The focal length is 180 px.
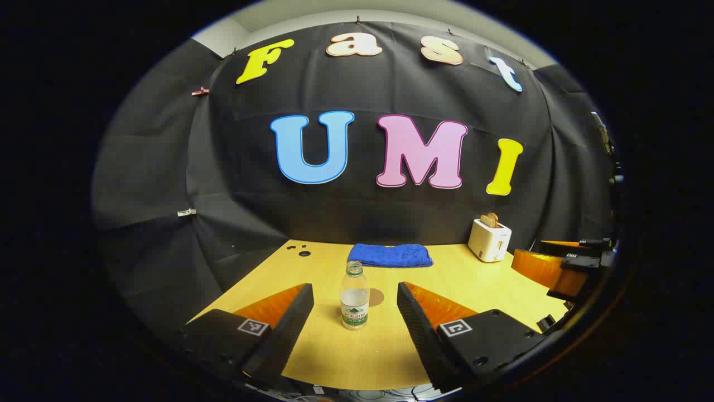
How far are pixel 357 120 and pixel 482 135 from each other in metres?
0.524

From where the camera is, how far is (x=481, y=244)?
0.612 metres

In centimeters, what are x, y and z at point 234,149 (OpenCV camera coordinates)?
(-56.8, -28.3, 64.7)

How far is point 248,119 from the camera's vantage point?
0.599 meters

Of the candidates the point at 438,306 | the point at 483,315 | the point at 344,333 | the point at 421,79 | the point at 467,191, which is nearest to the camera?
the point at 483,315

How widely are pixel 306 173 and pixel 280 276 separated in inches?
17.72

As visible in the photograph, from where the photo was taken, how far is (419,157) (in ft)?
2.024

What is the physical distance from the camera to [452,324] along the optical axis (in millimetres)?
68

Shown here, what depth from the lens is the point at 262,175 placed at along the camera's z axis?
0.683 meters

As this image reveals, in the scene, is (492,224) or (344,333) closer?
(344,333)

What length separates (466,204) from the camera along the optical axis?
0.678 metres

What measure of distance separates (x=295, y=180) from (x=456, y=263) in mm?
755

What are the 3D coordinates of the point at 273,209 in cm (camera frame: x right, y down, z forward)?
(-37.2, 3.2, 73.7)

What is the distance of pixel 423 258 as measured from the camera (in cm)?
62.8

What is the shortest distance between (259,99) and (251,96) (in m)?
0.061

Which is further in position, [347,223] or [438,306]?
[347,223]

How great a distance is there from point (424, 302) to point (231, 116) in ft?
3.205

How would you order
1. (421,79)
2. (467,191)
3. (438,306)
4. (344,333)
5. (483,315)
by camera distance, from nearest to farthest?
(483,315)
(438,306)
(344,333)
(421,79)
(467,191)

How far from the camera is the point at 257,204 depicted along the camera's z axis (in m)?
0.730

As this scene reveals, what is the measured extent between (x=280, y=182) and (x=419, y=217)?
0.599 meters

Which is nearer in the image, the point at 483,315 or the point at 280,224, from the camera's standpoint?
the point at 483,315

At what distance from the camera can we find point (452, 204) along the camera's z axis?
0.680 meters

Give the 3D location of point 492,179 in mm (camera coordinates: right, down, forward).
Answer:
(598, -119, 616)
